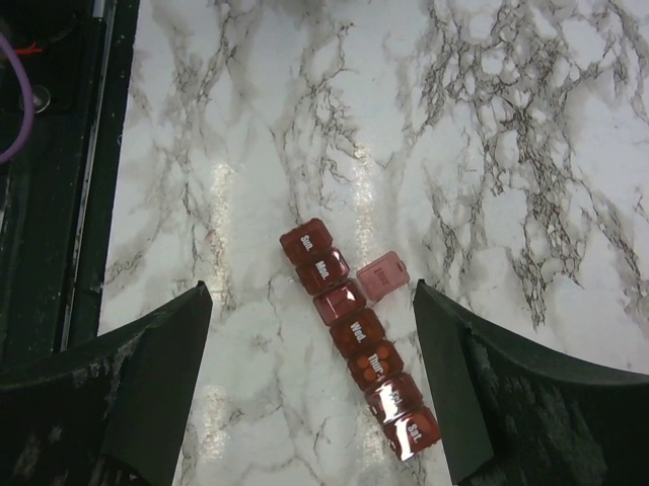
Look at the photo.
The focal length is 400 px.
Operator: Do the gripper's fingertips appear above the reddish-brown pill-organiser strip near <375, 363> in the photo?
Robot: yes
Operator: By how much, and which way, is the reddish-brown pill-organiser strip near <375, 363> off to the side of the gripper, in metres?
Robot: right by 0.044 metres
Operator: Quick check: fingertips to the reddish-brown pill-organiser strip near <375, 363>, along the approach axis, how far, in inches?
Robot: approx. 1.9 inches
